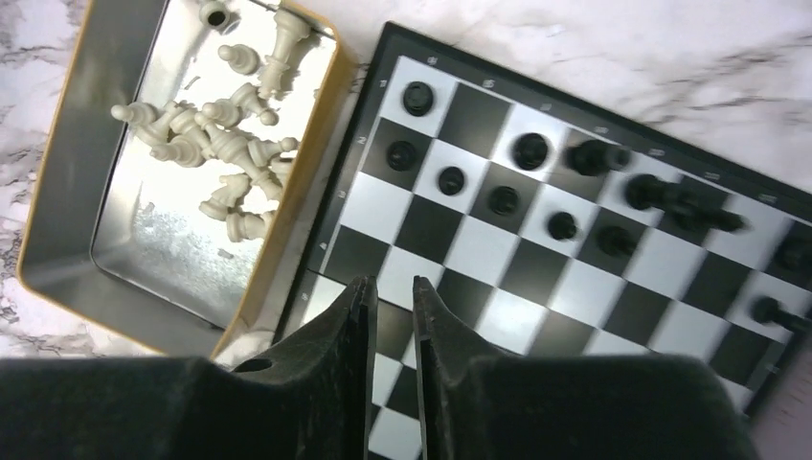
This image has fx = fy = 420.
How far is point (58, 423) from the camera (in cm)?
3.1
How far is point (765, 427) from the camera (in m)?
0.24
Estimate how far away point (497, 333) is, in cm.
24.0
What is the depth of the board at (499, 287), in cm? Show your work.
Actual span ≈ 27.4 cm
Opposite edges: (319, 215), (765, 393)
Span in the image = √((765 − 319)² + (393 − 215)²) = 480 px
Depth = focal length × actual span ÷ span in the image = 420 × 27.4 ÷ 480 = 24.0 cm
